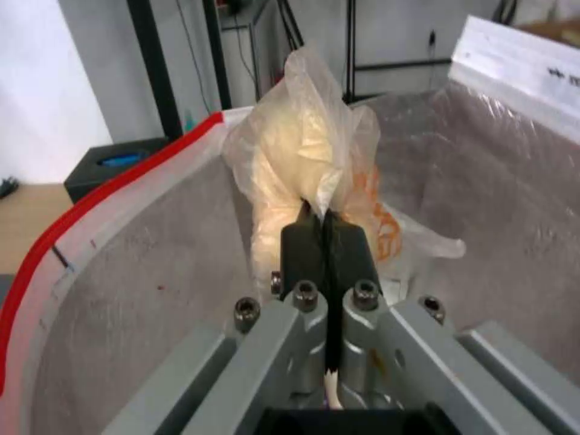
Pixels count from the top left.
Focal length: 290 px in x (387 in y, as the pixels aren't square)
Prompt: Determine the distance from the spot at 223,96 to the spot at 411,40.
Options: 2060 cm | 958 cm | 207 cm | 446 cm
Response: 207 cm

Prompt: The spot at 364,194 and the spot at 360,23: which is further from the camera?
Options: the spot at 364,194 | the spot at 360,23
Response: the spot at 360,23

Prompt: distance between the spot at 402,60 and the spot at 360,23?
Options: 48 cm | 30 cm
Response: 48 cm

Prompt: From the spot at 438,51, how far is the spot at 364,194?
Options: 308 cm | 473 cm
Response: 308 cm

